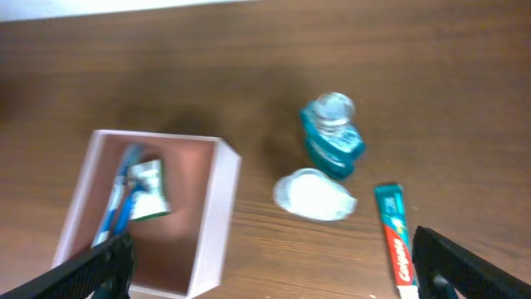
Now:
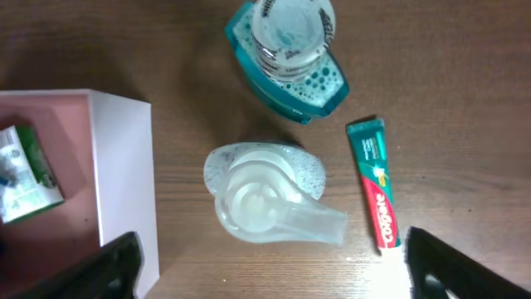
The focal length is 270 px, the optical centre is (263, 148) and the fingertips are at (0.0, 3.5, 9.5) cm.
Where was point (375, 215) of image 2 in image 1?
[394, 256]
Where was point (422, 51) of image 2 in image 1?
[431, 141]
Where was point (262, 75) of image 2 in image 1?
[318, 134]
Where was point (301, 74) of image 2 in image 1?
[336, 131]
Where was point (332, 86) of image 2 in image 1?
[355, 143]
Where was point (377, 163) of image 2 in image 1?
[396, 215]
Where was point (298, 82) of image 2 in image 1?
[335, 137]
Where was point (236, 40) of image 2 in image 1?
[305, 117]
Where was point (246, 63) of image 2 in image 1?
[310, 128]
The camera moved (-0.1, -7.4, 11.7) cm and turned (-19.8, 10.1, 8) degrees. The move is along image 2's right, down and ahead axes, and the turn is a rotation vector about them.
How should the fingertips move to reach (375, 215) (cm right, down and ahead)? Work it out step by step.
Same point in image 1: (394, 256)
Lens distortion: small
With the camera's turn undone = (394, 256) rotated by (19.8, -10.1, -8) degrees = (339, 141)
Shift in y = 141 - 215 = -74 px
Pixels from centre = 141 - 148 = -7 px
Depth = (focal length * move down - pixels from centre * move ahead) / shift = (270 * (-7.4) - (-7) * 11.7) / (-74) = (-1998 - (-81.9)) / (-74) = -1916.1 / (-74) = 25.9 cm
Right of the camera ~ 10.9 cm
Down from the camera ~ 6.4 cm
From the fingertips = (right, down, depth) - fingertips = (10.9, 6.4, 25.9) - (0.0, 3.5, 9.5) = (10.9, 2.9, 16.4) cm
Between the fingers? no
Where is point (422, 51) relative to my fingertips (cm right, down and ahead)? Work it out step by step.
Same point in image 1: (431, 141)
Lens distortion: small
With the camera's turn undone = (431, 141) rotated by (19.8, -10.1, -8) degrees = (372, 27)
Shift in x = 372 - 422 = -50 px
Pixels from centre = 372 - 263 = 109 px
Depth = (focal length * move right - pixels from centre * move ahead) / shift = (270 * (-0.1) - 109 * 11.7) / (-50) = (-27 - 1275.3) / (-50) = -1302.3 / (-50) = 26.0 cm
Right of the camera ~ 15.6 cm
Down from the camera ~ -9.5 cm
From the fingertips = (right, down, depth) - fingertips = (15.6, -9.5, 26.0) - (0.0, 3.5, 9.5) = (15.6, -13.0, 16.5) cm
Between the fingers? no
